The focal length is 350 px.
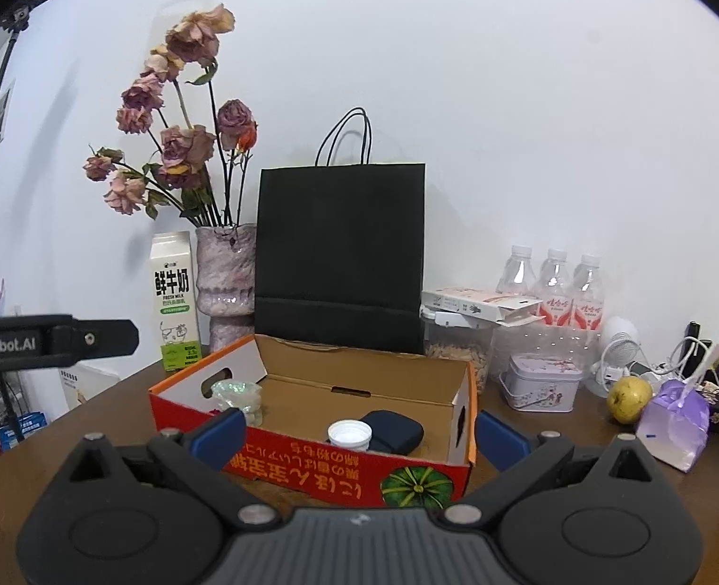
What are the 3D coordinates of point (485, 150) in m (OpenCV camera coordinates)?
(0.207, -0.242, 0.528)

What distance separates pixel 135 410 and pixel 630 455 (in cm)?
53.1

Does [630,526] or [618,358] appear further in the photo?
[618,358]

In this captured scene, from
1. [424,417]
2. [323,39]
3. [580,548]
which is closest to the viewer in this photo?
[580,548]

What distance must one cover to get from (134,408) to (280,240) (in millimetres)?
334

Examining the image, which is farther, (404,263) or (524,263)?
(524,263)

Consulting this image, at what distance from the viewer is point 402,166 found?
0.451m

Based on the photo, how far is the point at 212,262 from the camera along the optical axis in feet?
1.749

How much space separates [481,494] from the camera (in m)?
0.058

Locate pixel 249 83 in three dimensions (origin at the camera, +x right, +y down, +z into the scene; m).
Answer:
(-0.221, -0.429, 0.598)

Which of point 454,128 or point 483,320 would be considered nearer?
point 483,320

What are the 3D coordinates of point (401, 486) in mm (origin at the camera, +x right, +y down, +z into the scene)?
(34, 155, 249)

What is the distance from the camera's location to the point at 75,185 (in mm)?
761

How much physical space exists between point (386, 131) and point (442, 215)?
175 mm

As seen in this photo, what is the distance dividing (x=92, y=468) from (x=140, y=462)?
0.015m

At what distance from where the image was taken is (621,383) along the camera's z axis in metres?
0.389

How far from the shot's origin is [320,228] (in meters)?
0.501

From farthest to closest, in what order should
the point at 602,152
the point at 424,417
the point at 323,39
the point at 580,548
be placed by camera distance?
the point at 323,39
the point at 602,152
the point at 424,417
the point at 580,548

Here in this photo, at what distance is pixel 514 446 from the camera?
95mm

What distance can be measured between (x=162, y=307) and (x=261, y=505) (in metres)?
0.566

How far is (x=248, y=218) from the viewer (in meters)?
0.647

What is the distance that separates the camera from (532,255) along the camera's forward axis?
0.539m

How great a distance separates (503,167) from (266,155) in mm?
425
